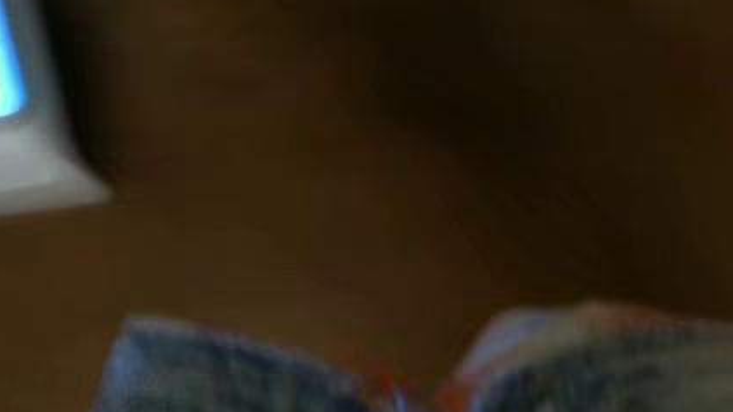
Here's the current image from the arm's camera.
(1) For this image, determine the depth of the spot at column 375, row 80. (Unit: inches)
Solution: Roughly 12.8in.
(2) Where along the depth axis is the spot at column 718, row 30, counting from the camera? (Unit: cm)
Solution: 34.3cm from the camera.
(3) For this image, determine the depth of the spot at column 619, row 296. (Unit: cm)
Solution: The spot at column 619, row 296 sits about 31.3cm away.
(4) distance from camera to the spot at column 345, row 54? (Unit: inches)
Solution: 12.9in.
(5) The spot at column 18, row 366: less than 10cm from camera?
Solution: No
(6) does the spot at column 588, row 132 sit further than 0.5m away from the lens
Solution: No
